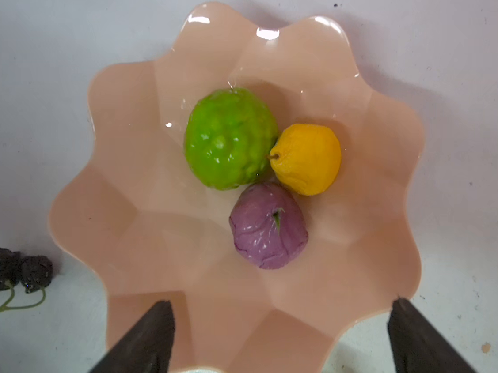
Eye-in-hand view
Along the direction of approach, how far does the bowl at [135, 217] lie ahead of the tips? Give it in centimeters. 12.4 cm
Quick one: depth of the purple ball? Give it in centimeters. 19.8 cm
How far is the purple ball displaced sideways from the gripper fingers? Give it in centimeters. 0.8 cm left
Within 5 cm, is the end effector aimed at the bowl? (yes/no) no
